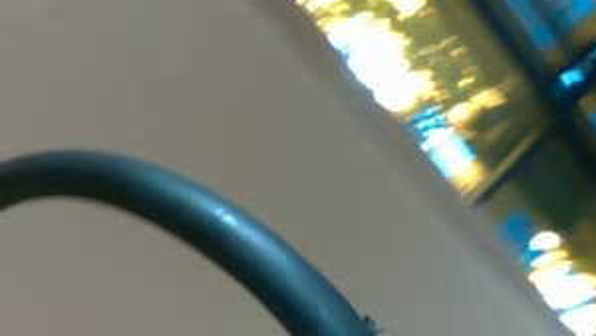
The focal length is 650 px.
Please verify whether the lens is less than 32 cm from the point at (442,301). no
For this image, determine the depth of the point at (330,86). around 57.2 cm
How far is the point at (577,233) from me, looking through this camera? around 248.0 cm
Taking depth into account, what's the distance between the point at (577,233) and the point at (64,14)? around 240.3 cm
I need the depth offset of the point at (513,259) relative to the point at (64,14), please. around 21.0 cm
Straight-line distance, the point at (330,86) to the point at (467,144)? around 182.4 cm
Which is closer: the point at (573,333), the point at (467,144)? the point at (573,333)
